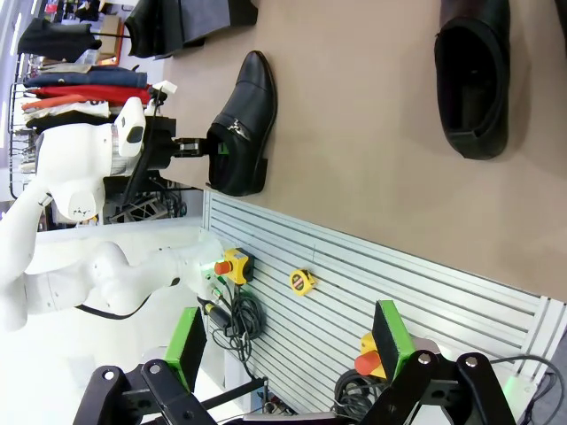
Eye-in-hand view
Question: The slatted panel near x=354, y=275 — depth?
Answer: ~64.1 centimeters

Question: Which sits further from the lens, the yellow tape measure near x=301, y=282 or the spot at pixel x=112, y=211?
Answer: The spot at pixel x=112, y=211

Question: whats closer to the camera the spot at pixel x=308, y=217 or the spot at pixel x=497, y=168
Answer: The spot at pixel x=497, y=168

